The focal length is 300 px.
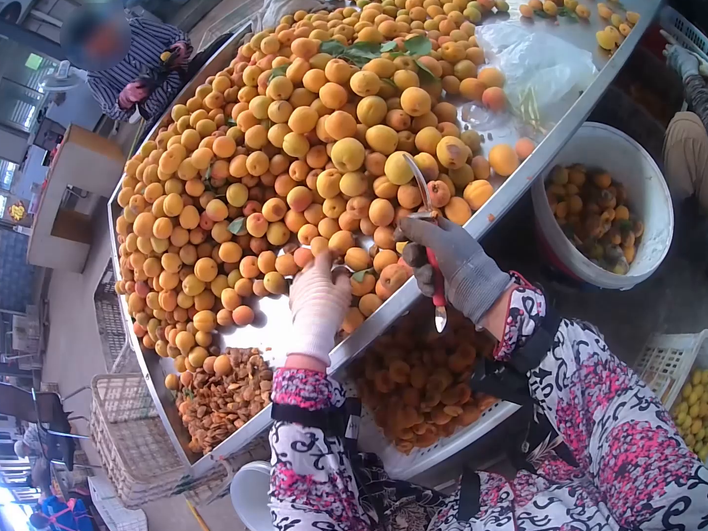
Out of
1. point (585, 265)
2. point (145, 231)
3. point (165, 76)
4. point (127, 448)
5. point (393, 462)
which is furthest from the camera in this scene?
point (165, 76)

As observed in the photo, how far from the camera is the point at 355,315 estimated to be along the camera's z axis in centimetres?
43.0

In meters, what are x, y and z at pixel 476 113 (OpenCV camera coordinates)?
(0.208, -0.258, 0.435)

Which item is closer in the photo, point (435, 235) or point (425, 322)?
point (435, 235)

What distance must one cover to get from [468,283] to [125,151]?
3479 millimetres

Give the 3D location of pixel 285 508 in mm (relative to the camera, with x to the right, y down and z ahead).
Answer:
(-70, 254, 234)

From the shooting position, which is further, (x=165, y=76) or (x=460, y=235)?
(x=165, y=76)

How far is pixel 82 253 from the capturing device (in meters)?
1.951

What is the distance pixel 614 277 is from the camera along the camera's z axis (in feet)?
1.194

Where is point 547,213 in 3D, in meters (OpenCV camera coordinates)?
(0.316, -0.088, 0.416)

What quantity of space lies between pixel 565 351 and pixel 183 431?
2.429ft

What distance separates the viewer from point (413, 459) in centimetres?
53.7

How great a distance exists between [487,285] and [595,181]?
54.2 cm

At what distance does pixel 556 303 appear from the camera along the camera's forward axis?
681mm

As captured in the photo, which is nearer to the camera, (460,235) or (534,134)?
(460,235)

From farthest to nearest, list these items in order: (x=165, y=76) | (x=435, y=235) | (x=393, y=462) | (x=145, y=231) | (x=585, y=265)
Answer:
(x=165, y=76)
(x=393, y=462)
(x=145, y=231)
(x=585, y=265)
(x=435, y=235)

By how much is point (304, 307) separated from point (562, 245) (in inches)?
16.20

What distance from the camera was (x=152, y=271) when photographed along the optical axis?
1.767 feet

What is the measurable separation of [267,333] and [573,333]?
0.480 meters

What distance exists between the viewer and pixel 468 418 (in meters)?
0.516

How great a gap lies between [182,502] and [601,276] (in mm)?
1328

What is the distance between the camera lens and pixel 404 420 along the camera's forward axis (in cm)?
55.0

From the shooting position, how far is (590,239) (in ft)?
1.582
